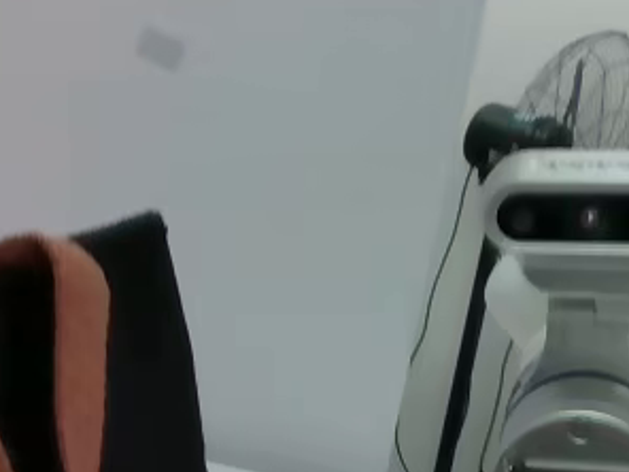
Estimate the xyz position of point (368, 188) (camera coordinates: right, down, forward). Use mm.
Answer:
(36, -32, 865)

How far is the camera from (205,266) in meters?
0.878

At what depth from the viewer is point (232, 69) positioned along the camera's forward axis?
0.870m

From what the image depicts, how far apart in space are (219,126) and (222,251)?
0.084 m

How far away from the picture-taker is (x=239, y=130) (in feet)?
2.859

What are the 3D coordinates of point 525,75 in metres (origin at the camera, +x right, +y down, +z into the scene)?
(0.360, -0.273, 2.241)

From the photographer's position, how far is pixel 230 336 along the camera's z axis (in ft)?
2.880

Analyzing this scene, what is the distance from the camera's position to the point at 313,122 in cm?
86.6

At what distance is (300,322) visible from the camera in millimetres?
873

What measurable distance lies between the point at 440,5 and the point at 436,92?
0.056 metres

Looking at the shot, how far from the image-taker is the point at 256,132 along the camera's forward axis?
87.0 centimetres

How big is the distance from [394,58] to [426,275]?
0.473 ft

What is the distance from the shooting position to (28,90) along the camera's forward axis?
88.6 cm

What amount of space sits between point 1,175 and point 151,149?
0.351 feet

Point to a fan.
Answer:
(570, 111)
